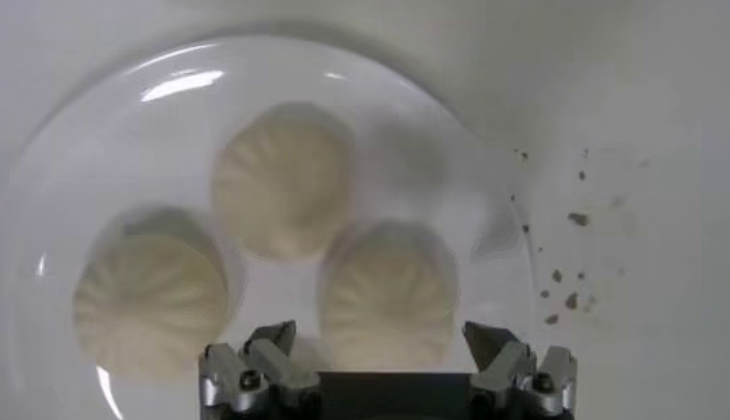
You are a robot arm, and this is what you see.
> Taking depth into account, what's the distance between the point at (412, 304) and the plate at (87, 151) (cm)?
roughly 20.1 centimetres
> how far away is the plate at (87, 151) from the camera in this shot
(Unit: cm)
roughly 23.8 centimetres
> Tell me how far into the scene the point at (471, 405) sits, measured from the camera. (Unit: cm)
roughly 14.7 centimetres
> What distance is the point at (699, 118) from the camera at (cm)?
roughly 30.4 centimetres
